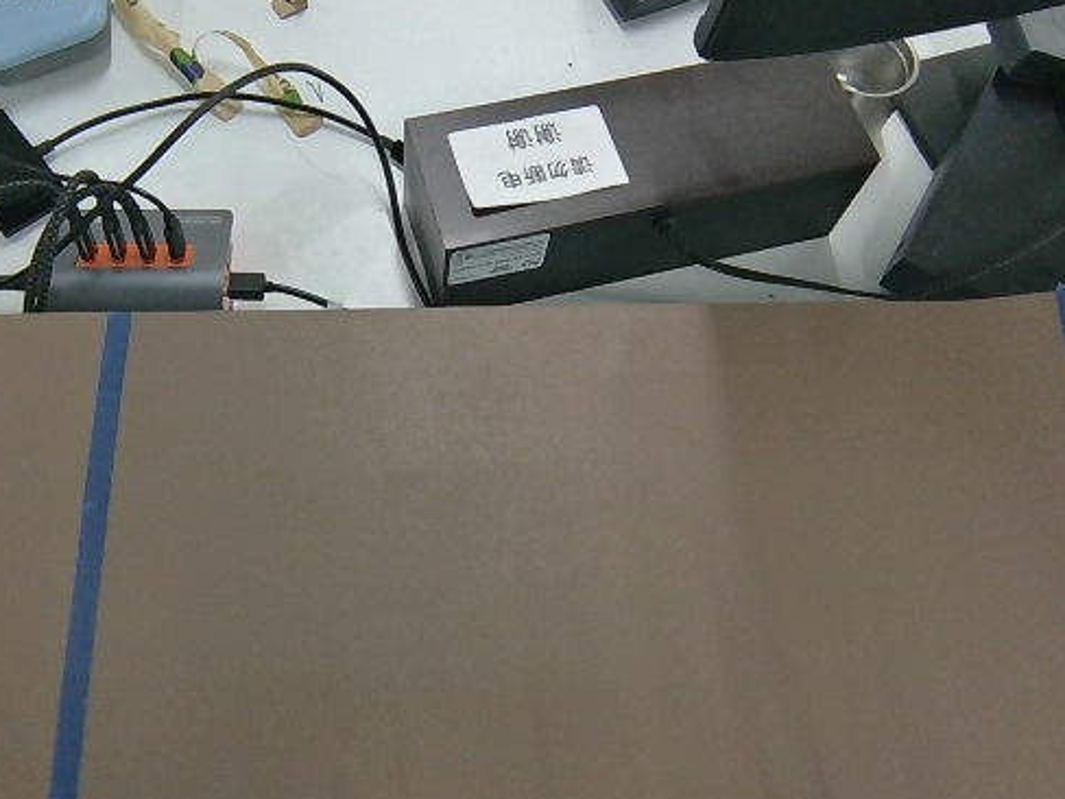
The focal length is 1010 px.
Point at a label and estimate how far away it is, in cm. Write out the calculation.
Position in the image: (557, 156)
Opposite edges: (462, 174), (614, 143)
Size in the image = √((614 - 462)² + (174 - 143)²) = 155 px
Physical size ≈ 7.9 cm
Distance from the camera = focal length · physical size / size in the image = 1010 · 7.9 / 155 = 51.5 cm
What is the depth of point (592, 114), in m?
0.510
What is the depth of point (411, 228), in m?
0.554
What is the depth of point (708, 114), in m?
0.513
